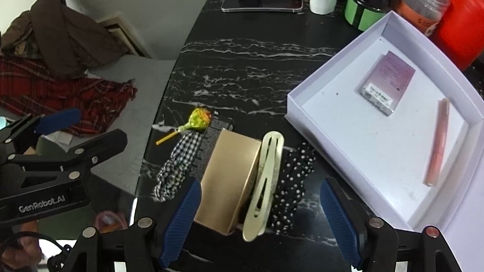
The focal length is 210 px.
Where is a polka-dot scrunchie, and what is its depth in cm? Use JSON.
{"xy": [292, 187], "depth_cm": 19.8}
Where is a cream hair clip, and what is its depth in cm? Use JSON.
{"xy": [265, 183], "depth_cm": 20.8}
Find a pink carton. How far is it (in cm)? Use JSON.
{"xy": [388, 82], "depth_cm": 23.0}
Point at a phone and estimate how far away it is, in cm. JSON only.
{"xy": [261, 0], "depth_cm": 32.8}
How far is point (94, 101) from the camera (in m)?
0.57
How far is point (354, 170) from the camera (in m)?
0.17
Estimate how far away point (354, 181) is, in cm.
19.2
